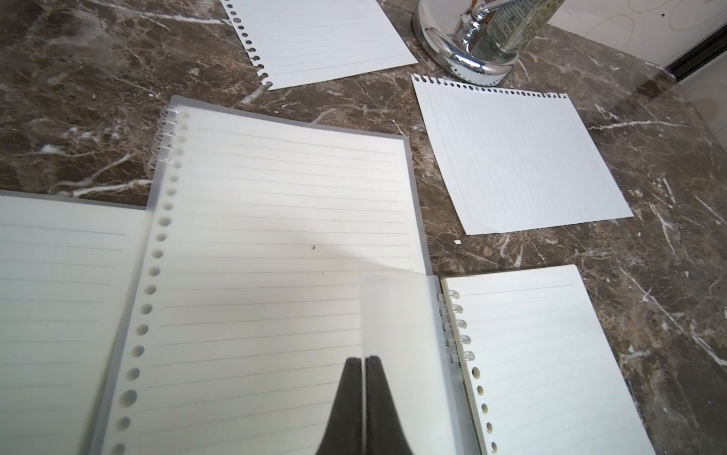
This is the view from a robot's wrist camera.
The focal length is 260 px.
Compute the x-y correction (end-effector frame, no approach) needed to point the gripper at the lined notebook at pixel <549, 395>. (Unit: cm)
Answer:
13.7cm right and 9.8cm down.
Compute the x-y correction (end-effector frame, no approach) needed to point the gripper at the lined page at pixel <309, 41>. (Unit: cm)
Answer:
5.2cm left and 12.7cm up.
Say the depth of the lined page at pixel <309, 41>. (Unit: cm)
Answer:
About 25.6cm.
